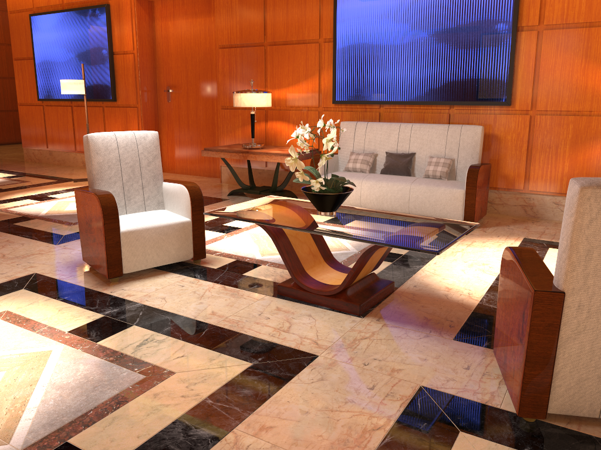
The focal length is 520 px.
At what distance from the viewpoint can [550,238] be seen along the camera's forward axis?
4.56 meters

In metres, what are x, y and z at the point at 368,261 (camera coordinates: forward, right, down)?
(3.00, 0.39, 0.33)

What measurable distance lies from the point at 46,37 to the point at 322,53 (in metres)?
5.27

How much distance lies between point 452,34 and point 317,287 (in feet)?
11.4

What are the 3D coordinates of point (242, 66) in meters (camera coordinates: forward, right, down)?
(6.83, -0.76, -1.81)

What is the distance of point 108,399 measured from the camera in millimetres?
2145

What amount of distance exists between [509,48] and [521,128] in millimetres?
786

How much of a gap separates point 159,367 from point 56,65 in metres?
7.86

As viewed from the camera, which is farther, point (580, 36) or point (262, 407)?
point (580, 36)

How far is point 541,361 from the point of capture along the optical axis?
1877mm

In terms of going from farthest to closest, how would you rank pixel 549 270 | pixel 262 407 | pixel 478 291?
pixel 478 291 → pixel 262 407 → pixel 549 270

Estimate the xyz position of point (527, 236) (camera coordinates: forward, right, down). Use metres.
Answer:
(4.63, 2.02, 0.29)

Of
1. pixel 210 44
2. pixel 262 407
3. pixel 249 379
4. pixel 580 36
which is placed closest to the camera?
pixel 262 407

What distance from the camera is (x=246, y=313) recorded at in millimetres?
2984

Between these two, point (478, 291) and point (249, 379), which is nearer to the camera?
point (249, 379)

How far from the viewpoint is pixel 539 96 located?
5073 mm

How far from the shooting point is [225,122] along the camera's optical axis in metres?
7.15

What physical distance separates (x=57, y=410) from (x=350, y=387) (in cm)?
119

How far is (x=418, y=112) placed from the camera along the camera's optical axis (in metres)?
5.75

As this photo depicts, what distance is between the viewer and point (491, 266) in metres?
3.81

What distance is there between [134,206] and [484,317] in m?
2.53

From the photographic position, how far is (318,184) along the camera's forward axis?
2.91 metres

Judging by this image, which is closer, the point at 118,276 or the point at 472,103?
the point at 118,276
